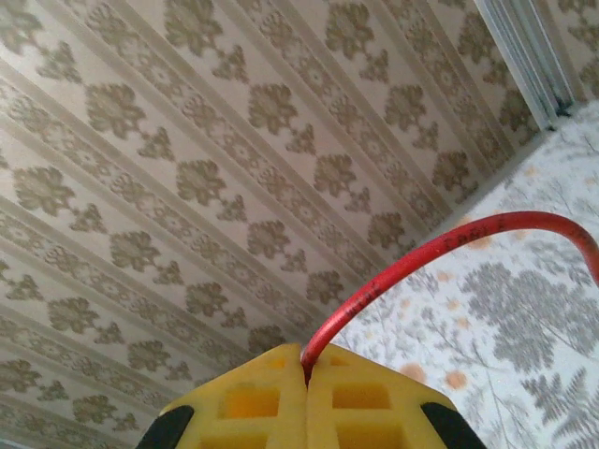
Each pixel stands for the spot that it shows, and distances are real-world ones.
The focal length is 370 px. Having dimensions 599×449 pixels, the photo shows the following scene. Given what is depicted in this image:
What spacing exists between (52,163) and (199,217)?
19.2 cm

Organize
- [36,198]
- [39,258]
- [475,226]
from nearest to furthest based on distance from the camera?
[475,226] < [36,198] < [39,258]

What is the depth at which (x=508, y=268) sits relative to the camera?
0.426 metres

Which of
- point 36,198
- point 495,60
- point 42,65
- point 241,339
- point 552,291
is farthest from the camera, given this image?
point 241,339

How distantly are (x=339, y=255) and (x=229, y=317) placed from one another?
20.8cm

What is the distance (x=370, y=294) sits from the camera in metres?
0.073

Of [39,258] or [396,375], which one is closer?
[396,375]

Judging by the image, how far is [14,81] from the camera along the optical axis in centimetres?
41.1

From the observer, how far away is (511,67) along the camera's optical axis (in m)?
0.537

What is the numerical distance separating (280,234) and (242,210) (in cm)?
7.1

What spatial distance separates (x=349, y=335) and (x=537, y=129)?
0.453 meters

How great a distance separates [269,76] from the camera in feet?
1.541

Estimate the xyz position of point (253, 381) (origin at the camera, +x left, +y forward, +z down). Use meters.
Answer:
(0.010, 0.072, 0.031)

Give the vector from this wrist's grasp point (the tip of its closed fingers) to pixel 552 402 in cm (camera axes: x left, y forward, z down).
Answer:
(-21.9, 22.4, 12.1)

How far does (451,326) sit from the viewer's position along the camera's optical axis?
16.95 inches

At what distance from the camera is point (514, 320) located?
1.261ft

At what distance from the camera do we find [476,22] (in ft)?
1.647

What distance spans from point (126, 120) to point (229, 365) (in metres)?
0.433

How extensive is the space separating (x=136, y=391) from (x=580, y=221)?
2.277 ft

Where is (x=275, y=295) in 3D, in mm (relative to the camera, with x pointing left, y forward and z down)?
(44, 606, 117)

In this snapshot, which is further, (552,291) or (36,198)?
(36,198)

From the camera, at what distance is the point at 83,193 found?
0.475m

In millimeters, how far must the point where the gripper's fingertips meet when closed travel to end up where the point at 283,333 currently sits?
571

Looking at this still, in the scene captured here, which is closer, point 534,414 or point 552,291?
point 534,414

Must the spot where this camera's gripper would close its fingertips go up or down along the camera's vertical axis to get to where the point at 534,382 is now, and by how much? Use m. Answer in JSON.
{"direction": "down", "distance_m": 0.111}

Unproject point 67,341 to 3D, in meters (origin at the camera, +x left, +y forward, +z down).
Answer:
(0.359, 0.553, 0.180)

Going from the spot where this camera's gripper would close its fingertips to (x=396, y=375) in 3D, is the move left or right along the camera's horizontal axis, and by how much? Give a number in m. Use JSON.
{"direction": "right", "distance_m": 0.018}
